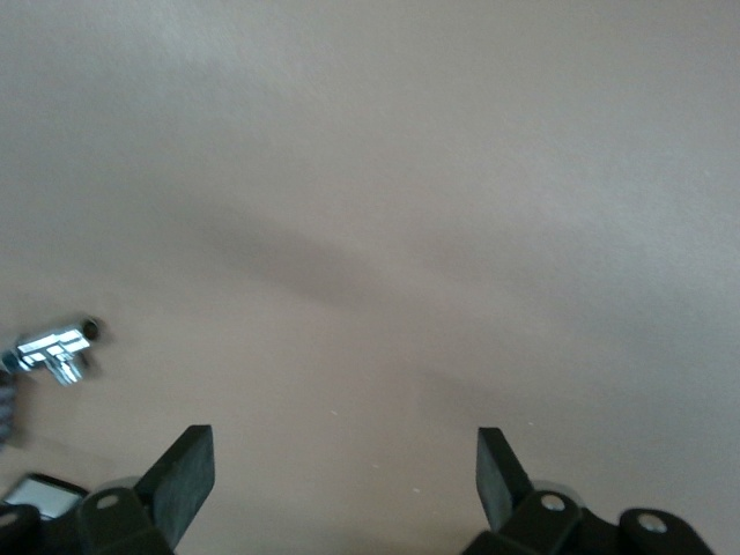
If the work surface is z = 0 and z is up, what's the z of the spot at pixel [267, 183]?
Roughly 0.0 centimetres
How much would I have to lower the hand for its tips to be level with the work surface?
Roughly 13.3 centimetres
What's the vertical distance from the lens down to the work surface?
Roughly 27.4 centimetres
